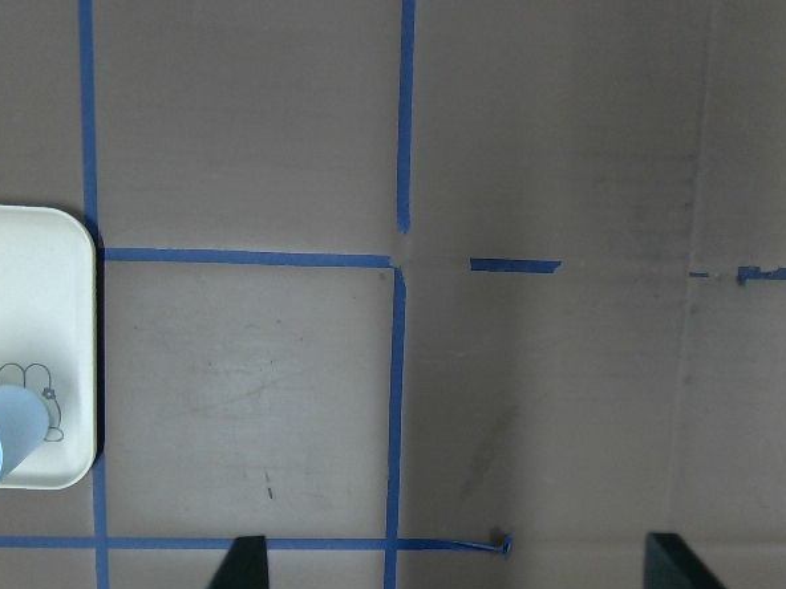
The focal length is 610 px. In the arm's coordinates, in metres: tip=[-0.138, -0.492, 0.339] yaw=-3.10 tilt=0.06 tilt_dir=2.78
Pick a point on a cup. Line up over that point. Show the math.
Cup: at (15, 410)
Spot straight below the gripper: (405, 338)
Offset right in the picture ≈ -0.286 m
Offset up in the picture ≈ -0.041 m
Picture right, in the arm's axes = (cos(yaw), sin(yaw)) = (cos(-3.10), sin(-3.10)) = (-0.999, -0.042)
Picture up, in the arm's axes = (-sin(yaw), cos(yaw)) = (0.042, -0.999)
Move = offset right · picture right + offset up · picture up = -0.286 · (-0.999, -0.042) + (-0.041) · (0.042, -0.999) = (0.284, 0.053) m
Target = tip + move = (-0.138, -0.492) + (0.284, 0.053) = (0.146, -0.439) m
Distance to move = √(0.284² + 0.053²) = 0.289 m
Lined up before moving (within 0.02 m)? 0.289 ≥ 0.02, so no
